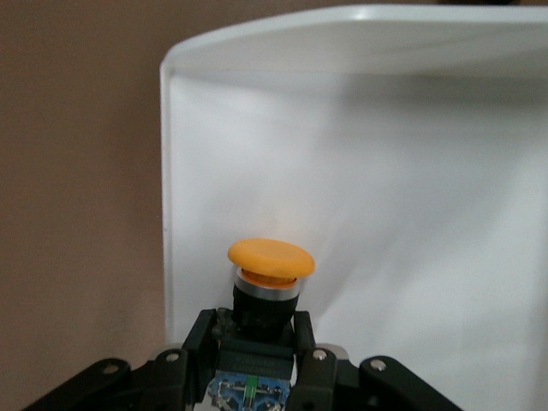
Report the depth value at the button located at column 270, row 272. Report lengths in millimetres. 155 millimetres
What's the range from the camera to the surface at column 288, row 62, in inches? 5.8 inches
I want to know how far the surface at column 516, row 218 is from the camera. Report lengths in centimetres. 17.9 centimetres
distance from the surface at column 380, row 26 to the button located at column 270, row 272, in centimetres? 10.7 centimetres
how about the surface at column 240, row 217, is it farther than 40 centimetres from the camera no
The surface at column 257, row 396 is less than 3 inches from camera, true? no
